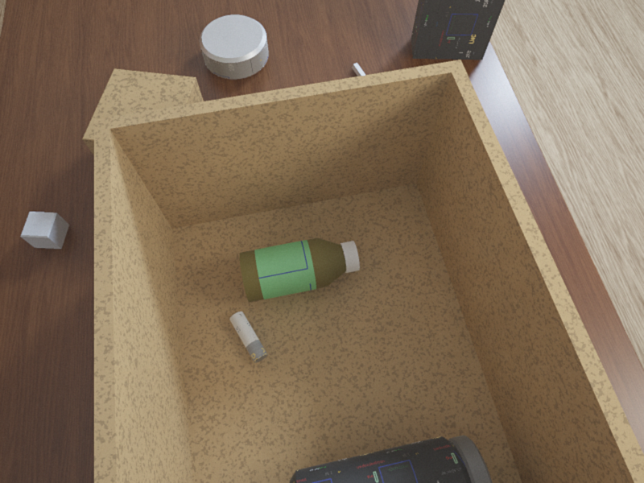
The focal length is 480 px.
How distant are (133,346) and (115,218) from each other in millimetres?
92

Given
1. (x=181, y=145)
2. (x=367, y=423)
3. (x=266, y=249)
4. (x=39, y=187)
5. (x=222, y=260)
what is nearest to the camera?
(x=181, y=145)

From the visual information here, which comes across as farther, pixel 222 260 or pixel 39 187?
pixel 39 187

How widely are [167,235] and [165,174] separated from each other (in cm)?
8.0

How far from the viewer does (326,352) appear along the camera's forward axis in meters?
0.46

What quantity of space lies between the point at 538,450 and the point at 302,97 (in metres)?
0.33

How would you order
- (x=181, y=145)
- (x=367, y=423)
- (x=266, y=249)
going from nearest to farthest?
(x=181, y=145) < (x=367, y=423) < (x=266, y=249)

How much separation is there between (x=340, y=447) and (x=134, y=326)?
210 millimetres

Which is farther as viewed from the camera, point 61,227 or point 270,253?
point 61,227

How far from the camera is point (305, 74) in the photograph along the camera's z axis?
2.028ft

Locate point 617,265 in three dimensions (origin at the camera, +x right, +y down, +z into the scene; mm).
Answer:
(901, 73, 1452)

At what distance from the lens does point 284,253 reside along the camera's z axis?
45.0cm

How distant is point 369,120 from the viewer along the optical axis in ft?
1.39

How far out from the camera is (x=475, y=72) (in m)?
0.62

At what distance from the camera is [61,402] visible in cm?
44.1

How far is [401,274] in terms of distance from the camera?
1.615 feet

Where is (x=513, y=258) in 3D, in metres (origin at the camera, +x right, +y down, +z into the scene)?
(0.139, 0.012, 0.346)

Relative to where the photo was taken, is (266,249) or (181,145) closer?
(181,145)

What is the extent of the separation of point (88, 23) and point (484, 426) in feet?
2.31

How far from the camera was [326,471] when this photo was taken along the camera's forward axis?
1.189 ft

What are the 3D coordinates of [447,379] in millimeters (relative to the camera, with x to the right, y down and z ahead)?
(118, 129, 445)

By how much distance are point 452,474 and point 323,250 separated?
214 mm

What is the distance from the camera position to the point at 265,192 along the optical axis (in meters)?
0.49
